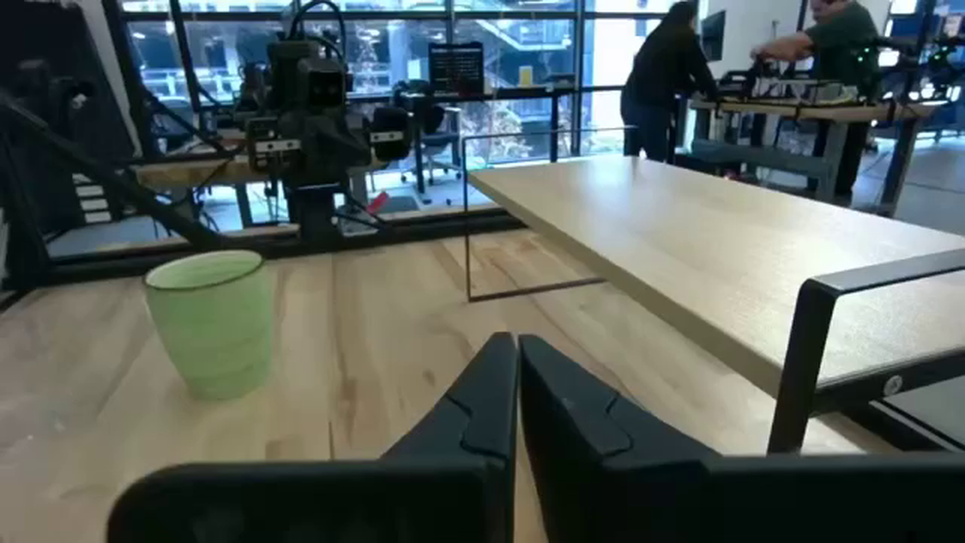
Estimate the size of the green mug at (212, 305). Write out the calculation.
Real size ≈ 12.3 cm
Edge pixels: (200, 255), (236, 397)
Size in the image = √((236 − 200)² + (397 − 255)²) = 146 px
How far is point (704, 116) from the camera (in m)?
3.519
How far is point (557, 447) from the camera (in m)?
0.078
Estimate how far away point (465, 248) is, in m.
0.726
